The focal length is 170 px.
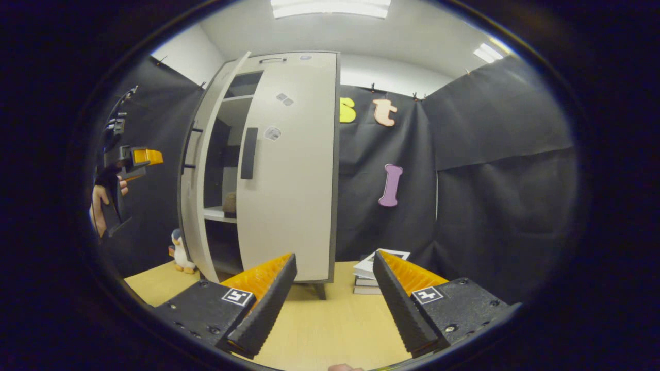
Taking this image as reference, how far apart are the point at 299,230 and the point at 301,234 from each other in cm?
1.2

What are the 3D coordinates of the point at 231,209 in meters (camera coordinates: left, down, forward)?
(0.272, 0.064, 0.390)

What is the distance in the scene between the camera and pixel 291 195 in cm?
41.0

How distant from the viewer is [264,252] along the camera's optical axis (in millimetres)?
395

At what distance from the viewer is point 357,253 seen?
3.132 ft

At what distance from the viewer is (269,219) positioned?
0.399 meters

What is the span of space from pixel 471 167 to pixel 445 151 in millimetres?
233

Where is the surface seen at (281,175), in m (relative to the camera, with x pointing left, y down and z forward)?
(0.126, -0.039, 0.405)

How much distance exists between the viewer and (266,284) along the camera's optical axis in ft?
0.289

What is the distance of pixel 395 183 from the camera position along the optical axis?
97.2cm

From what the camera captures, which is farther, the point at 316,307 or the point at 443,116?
the point at 443,116

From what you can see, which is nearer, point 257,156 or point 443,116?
point 257,156

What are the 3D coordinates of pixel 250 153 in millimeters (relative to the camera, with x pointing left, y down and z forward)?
(205, -105, 374)

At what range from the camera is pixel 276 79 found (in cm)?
40.2

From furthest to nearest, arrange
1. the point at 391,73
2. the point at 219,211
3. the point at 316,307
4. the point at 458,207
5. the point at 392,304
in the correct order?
the point at 391,73 → the point at 458,207 → the point at 219,211 → the point at 316,307 → the point at 392,304

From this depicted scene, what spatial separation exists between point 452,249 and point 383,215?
55.9 centimetres

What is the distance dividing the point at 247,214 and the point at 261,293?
0.359m

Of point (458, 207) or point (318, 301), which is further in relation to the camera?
point (458, 207)

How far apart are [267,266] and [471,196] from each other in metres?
1.033

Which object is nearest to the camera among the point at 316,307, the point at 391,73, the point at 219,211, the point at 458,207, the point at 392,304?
the point at 392,304

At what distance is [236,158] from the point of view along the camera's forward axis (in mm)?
684

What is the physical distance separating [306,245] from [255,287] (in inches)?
13.63

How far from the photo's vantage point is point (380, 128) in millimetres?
987
